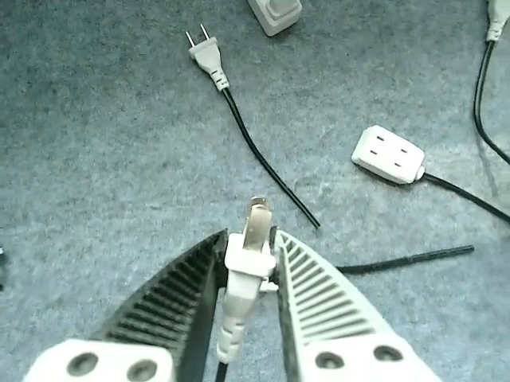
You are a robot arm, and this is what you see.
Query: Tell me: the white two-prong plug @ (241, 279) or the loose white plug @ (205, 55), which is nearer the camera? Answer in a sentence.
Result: The white two-prong plug is closer.
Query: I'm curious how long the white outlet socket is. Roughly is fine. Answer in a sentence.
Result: I'd say 5 centimetres.
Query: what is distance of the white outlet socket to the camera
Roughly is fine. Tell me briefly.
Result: Roughly 27 centimetres.
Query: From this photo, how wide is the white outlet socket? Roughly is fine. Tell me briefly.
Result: 3 centimetres, roughly.
